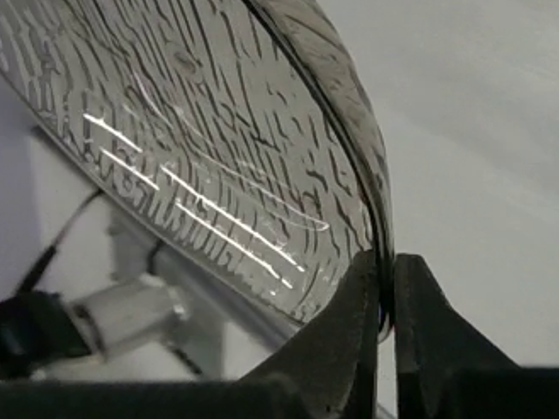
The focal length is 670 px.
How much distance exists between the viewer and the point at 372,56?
1.206 ft

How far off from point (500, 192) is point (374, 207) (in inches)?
8.53

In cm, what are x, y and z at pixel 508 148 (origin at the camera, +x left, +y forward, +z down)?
(-11.2, 31.4, -3.0)

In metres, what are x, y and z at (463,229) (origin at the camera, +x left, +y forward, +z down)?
(-0.100, 0.356, 0.011)

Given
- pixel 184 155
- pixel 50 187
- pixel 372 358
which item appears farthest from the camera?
pixel 50 187

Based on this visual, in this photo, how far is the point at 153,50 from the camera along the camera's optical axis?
18.4cm

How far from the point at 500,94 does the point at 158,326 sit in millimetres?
436

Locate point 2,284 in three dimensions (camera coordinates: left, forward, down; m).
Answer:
(0.348, 0.926, 0.093)

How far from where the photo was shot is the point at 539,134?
11.73 inches

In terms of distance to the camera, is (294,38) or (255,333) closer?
(294,38)

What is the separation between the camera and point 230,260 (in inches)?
8.18

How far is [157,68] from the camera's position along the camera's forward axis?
0.620 feet

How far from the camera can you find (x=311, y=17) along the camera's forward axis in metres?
0.123

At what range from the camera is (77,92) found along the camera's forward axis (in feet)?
0.678

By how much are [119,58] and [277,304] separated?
0.083 meters

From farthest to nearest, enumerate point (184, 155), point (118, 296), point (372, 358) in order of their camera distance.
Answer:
point (118, 296)
point (184, 155)
point (372, 358)

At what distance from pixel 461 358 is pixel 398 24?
28.8 cm

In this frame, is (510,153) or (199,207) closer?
(199,207)

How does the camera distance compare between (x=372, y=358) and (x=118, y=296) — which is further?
(x=118, y=296)

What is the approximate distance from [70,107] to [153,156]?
28 millimetres

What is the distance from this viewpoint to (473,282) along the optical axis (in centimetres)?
36.2

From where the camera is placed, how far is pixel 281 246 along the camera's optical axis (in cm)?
19.4

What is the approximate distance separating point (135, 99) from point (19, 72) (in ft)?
0.118
